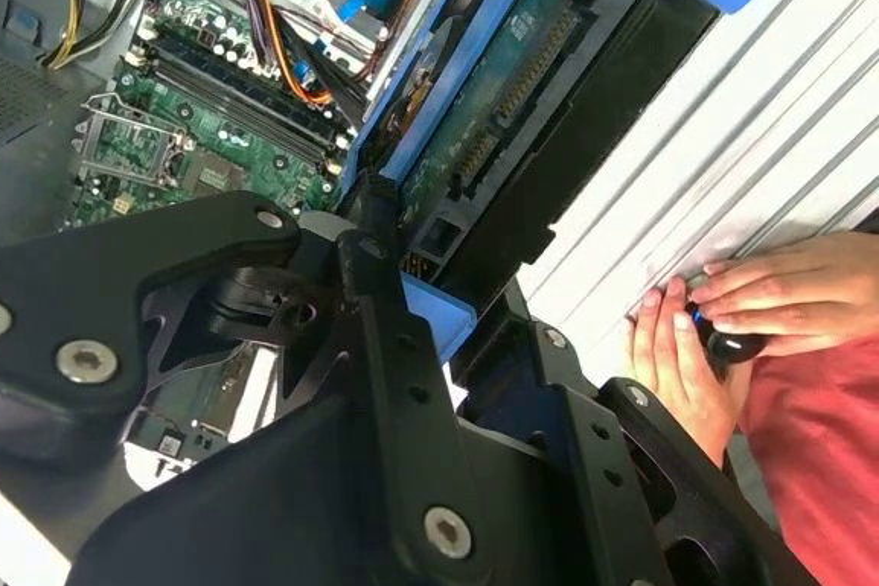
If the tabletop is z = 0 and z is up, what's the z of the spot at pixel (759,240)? Approx. 0.0 centimeters.
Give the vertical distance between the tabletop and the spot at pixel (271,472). Approx. 38.5 centimeters.
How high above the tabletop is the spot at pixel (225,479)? Approx. 38.8 centimeters.
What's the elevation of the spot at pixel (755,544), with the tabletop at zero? Approx. 37.6 centimeters.
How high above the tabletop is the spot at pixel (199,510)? Approx. 39.3 centimeters.
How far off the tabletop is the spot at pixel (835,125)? Approx. 0.0 centimeters.
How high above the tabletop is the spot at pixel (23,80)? Approx. 5.4 centimeters.
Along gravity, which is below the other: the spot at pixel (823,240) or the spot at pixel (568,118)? The spot at pixel (823,240).
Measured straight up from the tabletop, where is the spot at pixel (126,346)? Approx. 37.7 centimeters.
